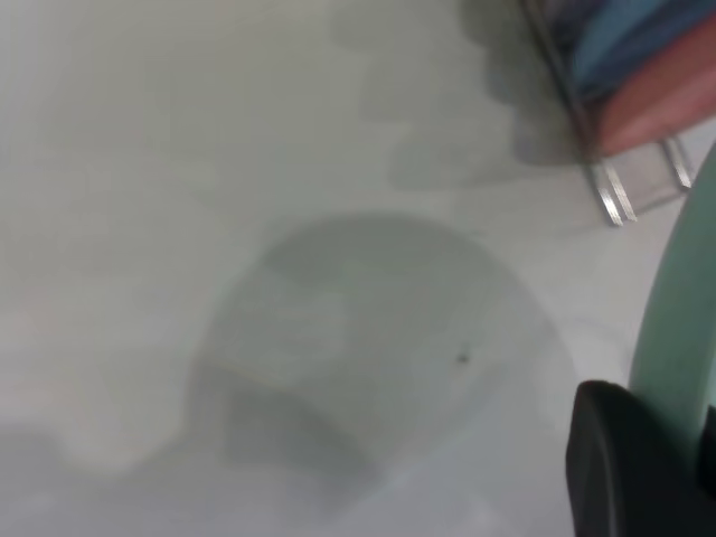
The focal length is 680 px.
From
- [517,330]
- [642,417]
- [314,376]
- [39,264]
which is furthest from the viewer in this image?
[517,330]

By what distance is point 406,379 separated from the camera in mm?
295

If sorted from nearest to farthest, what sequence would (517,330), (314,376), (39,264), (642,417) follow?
1. (642,417)
2. (39,264)
3. (314,376)
4. (517,330)

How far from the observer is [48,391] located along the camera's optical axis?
217mm

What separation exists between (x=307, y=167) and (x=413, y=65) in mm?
90

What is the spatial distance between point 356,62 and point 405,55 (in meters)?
0.032

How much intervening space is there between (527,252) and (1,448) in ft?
0.821

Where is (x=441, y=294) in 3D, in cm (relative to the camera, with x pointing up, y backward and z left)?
(-0.8, -31.6, -3.5)

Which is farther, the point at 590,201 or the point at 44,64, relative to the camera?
the point at 590,201

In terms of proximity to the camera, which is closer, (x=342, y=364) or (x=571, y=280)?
(x=342, y=364)

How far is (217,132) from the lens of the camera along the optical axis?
10.72 inches

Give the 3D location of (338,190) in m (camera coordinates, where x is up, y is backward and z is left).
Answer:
(0.037, -0.298, 0.012)

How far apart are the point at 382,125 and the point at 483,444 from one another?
0.505ft

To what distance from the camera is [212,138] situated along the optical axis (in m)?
0.270

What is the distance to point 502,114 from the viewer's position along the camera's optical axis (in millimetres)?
369

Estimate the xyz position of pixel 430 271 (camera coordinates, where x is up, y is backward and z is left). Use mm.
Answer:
(3, -316, -30)

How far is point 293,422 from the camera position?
259 mm

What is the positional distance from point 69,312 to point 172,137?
0.078m

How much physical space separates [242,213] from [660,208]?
0.916ft

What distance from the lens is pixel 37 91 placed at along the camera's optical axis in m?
0.239

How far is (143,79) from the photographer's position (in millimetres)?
261

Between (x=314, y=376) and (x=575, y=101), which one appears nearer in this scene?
(x=314, y=376)

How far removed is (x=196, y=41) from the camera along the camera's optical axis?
0.909 feet
